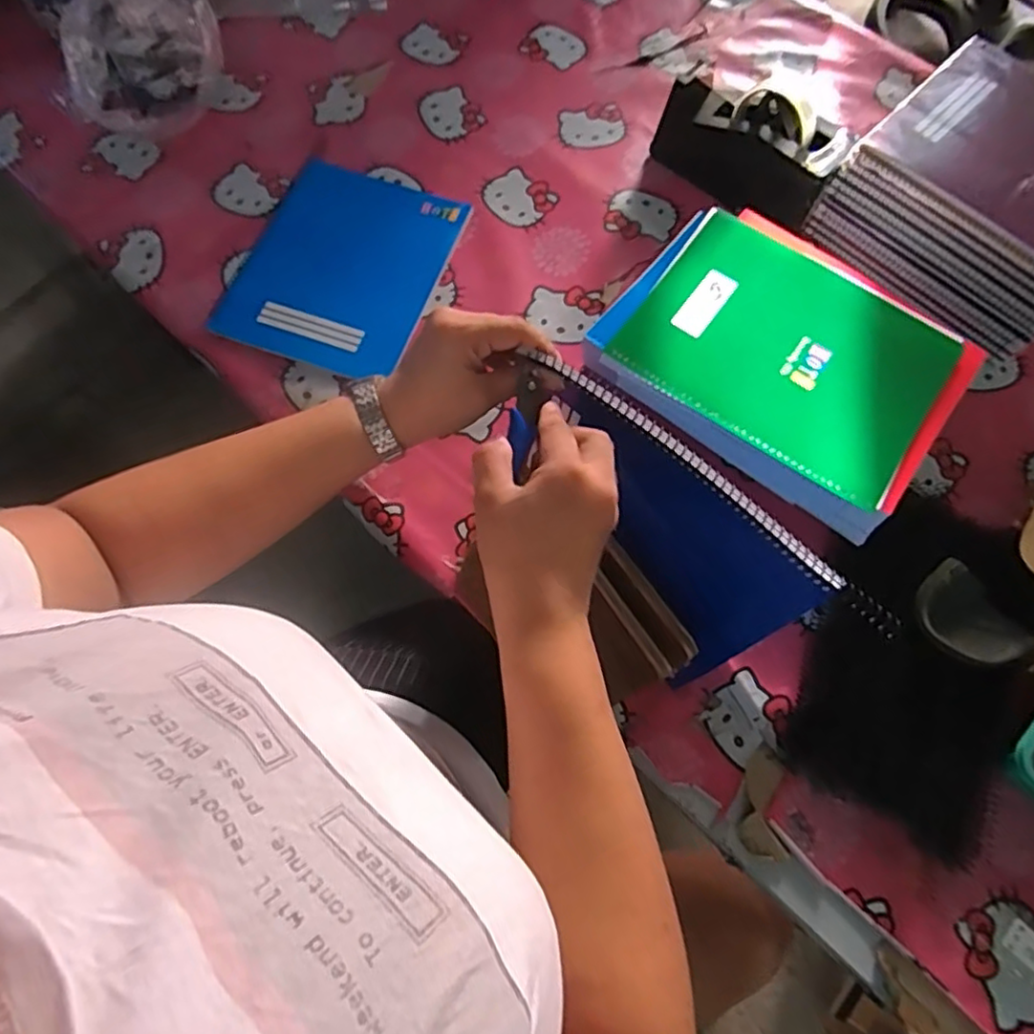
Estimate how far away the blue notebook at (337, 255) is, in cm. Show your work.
Opposite edges: (381, 179), (292, 360)
Real span: about 22.0 cm
Span in the image = sqrt((381 - 292)^2 + (360 - 179)^2) = 202 px
Focal length: about 630 px
Distance from the camera = focal length * real span / span in the image = 630 * 22.0 / 202 = 68.6 cm
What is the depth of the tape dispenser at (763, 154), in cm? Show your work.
Opposite edges: (668, 95), (822, 188)
Real span: about 19.6 cm
Span in the image = sqrt((822 - 668)^2 + (188 - 95)^2) = 180 px
Distance from the camera = focal length * real span / span in the image = 630 * 19.6 / 180 = 68.6 cm
